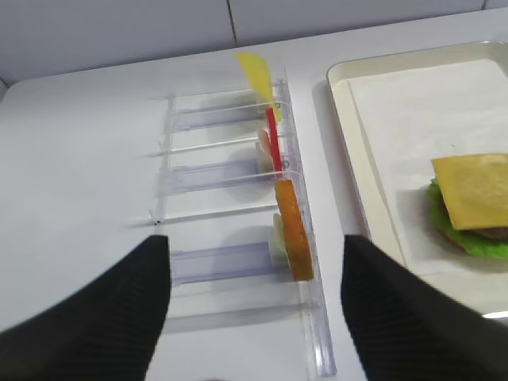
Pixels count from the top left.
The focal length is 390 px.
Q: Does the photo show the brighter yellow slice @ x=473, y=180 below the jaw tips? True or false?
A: False
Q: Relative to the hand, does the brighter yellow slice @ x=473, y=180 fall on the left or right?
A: Right
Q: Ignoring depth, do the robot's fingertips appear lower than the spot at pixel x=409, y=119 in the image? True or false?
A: True
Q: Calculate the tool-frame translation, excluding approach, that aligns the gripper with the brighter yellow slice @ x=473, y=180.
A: 21.3 cm right; 7.6 cm down
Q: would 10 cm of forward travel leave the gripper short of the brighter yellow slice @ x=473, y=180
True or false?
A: True
